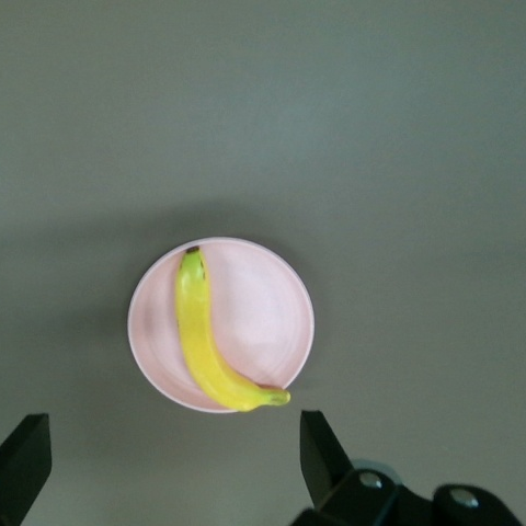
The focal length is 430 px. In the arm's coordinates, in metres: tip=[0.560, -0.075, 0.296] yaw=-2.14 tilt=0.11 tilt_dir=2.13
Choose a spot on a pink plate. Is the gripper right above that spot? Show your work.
Pink plate: pixel (262, 307)
Going straight down, the gripper lands at: (202, 265)
Gap right in the image ≈ 0.065 m
Gap up in the image ≈ -0.049 m
Image right, in the arm's axes = (cos(yaw), sin(yaw)) = (cos(-2.14), sin(-2.14)) = (-0.539, -0.842)
Image up, in the arm's axes = (-sin(yaw), cos(yaw)) = (0.842, -0.539)
Move = gap right · image right + gap up · image up = 0.065 · (-0.539, -0.842) + (-0.049) · (0.842, -0.539) = (-0.076, -0.028) m
New position = tip + move = (0.560, -0.075) + (-0.076, -0.028) = (0.484, -0.103) m
Length of the move = √((-0.076)² + (-0.028)²) = 0.081 m
Lined up (within 0.02 m)? 0.081 ≥ 0.02, so no
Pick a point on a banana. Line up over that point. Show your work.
Banana: pixel (220, 382)
Going straight down, the gripper lands at: (202, 265)
Gap right in the image ≈ 0.019 m
Gap up in the image ≈ -0.127 m
Image right, in the arm's axes = (cos(yaw), sin(yaw)) = (cos(-2.14), sin(-2.14)) = (-0.539, -0.842)
Image up, in the arm's axes = (-sin(yaw), cos(yaw)) = (0.842, -0.539)
Move = gap right · image right + gap up · image up = 0.019 · (-0.539, -0.842) + (-0.127) · (0.842, -0.539) = (-0.117, 0.052) m
New position = tip + move = (0.560, -0.075) + (-0.117, 0.052) = (0.443, -0.023) m
Length of the move = √((-0.117)² + 0.052²) = 0.128 m
Lined up to begin with (within 0.02 m)? 0.128 ≥ 0.02, so no
